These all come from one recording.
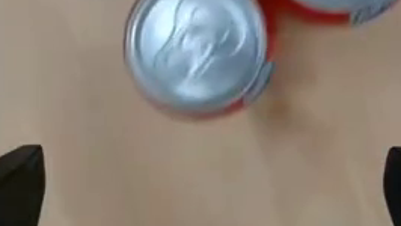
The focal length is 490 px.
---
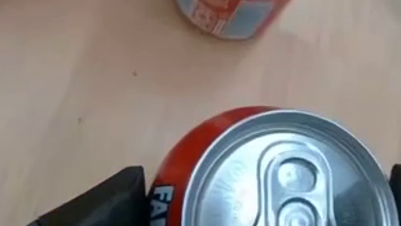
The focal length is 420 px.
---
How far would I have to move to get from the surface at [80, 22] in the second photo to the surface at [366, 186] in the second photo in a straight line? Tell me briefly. They're about 17.5 centimeters apart.
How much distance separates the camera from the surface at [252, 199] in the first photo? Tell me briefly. Maybe 32.8 centimeters.
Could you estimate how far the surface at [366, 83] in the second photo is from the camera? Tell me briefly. It's 24.7 centimeters away.
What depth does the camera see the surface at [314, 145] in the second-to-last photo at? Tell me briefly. 31.7 centimeters from the camera.
